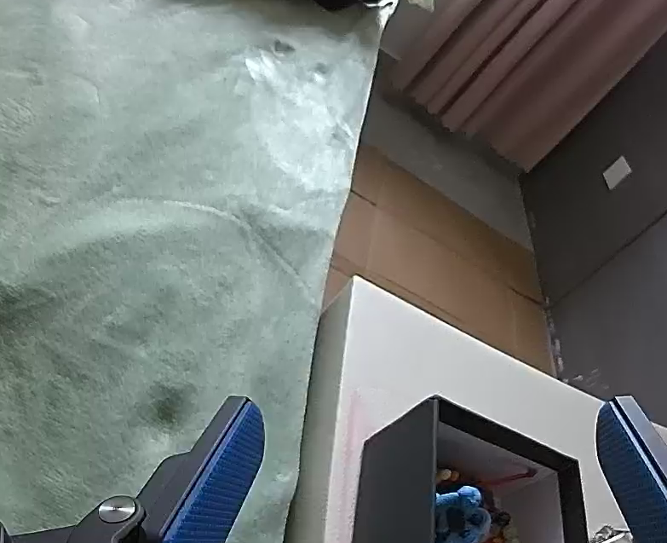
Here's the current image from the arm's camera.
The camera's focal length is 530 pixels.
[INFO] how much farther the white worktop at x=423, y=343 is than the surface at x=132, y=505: 25.5 cm.
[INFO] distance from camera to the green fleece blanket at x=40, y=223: 23.1 cm.
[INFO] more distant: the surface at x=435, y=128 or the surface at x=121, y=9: The surface at x=435, y=128.
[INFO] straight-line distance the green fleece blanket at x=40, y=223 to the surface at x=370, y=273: 87.4 cm.
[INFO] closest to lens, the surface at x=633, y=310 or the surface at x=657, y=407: The surface at x=657, y=407.
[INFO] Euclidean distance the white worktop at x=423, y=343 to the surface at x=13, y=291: 24.5 cm.
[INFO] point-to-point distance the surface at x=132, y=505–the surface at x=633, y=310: 120.8 cm.
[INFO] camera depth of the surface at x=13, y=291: 20.4 cm.
